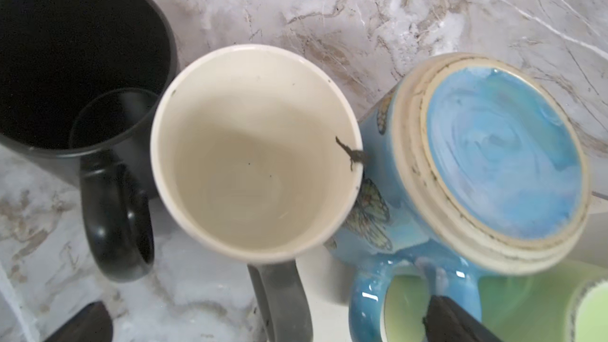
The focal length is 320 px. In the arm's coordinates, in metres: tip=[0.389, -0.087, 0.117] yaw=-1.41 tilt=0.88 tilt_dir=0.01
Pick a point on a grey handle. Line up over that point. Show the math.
Grey handle: pixel (282, 310)
Where the gripper would land: (260, 310)
Error right in the picture ≈ 0.008 m
Error up in the picture ≈ 0.000 m
Picture right, in the arm's axes = (cos(yaw), sin(yaw)) = (cos(-1.41), sin(-1.41)) = (0.160, -0.987)
Picture up, in the arm's axes = (-sin(yaw), cos(yaw)) = (0.987, 0.160)
Move = error right × picture right + error up × picture up = 0.008 × (0.160, -0.987) + 0.000 × (0.987, 0.160) = (0.001, -0.008) m
New position = tip + move = (0.389, -0.087) + (0.001, -0.008) = (0.390, -0.095) m
Distance to move = √(0.001² + (-0.008)²) = 0.008 m
Lined up to begin with (within 0.02 m)? 0.008 < 0.02, so yes
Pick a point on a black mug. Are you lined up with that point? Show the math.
Black mug: pixel (62, 56)
Where the gripper would land: (260, 310)
Error right in the picture ≈ -0.099 m
Error up in the picture ≈ 0.107 m
Picture right, in the arm's axes = (cos(yaw), sin(yaw)) = (cos(-1.41), sin(-1.41)) = (0.160, -0.987)
Picture up, in the arm's axes = (-sin(yaw), cos(yaw)) = (0.987, 0.160)
Move = error right × picture right + error up × picture up = -0.099 × (0.160, -0.987) + 0.107 × (0.987, 0.160) = (0.090, 0.115) m
New position = tip + move = (0.389, -0.087) + (0.090, 0.115) = (0.479, 0.028) m
Distance to move = √(0.090² + 0.115²) = 0.146 m
Lined up (within 0.02 m)? 0.146 ≥ 0.02, so no
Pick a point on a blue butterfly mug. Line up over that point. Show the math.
Blue butterfly mug: pixel (500, 156)
Where the gripper would land: (260, 310)
Error right in the picture ≈ 0.083 m
Error up in the picture ≈ 0.048 m
Picture right, in the arm's axes = (cos(yaw), sin(yaw)) = (cos(-1.41), sin(-1.41)) = (0.160, -0.987)
Picture up, in the arm's axes = (-sin(yaw), cos(yaw)) = (0.987, 0.160)
Move = error right × picture right + error up × picture up = 0.083 × (0.160, -0.987) + 0.048 × (0.987, 0.160) = (0.061, -0.074) m
New position = tip + move = (0.389, -0.087) + (0.061, -0.074) = (0.450, -0.161) m
Distance to move = √(0.061² + (-0.074)²) = 0.096 m
Lined up to begin with (within 0.02 m)? 0.096 ≥ 0.02, so no
